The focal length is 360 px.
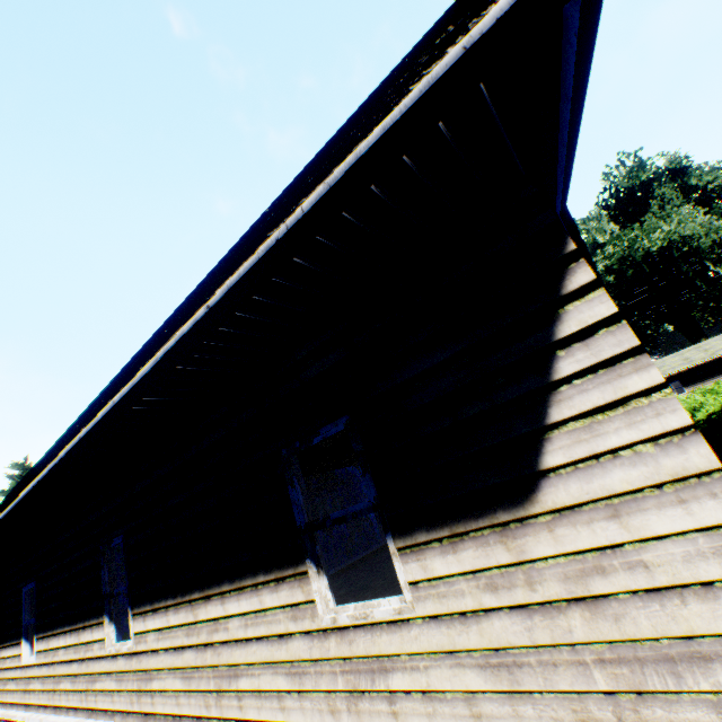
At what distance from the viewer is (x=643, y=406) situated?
2018mm

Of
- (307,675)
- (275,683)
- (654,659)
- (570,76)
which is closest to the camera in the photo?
(654,659)

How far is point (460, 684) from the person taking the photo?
2.47 m

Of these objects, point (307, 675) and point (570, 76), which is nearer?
point (570, 76)

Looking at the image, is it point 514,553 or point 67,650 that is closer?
point 514,553

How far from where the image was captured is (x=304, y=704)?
3268 millimetres

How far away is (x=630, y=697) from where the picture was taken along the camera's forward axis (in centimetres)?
194

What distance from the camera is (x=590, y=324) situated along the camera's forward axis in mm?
2207

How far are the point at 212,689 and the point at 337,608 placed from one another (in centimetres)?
229

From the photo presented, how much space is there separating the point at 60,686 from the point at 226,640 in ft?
19.2

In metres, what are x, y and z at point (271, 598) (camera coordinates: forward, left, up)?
(3.64, 0.90, -2.40)

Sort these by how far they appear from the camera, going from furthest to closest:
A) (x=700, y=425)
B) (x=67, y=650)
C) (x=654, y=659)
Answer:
1. (x=700, y=425)
2. (x=67, y=650)
3. (x=654, y=659)

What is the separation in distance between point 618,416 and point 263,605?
3.68 meters

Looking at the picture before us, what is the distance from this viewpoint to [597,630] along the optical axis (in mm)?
2049

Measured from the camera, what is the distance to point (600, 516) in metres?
2.09

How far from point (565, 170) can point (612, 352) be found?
9.50ft

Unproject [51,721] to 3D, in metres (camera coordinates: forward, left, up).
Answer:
(6.61, 5.67, -6.60)

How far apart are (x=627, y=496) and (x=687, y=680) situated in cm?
88

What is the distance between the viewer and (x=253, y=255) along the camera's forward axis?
2281 millimetres

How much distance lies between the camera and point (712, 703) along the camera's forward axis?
5.76 ft

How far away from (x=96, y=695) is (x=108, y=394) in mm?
5994

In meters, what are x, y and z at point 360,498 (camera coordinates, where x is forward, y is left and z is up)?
(14.52, 0.02, -5.51)

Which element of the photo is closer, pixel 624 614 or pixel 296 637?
pixel 624 614
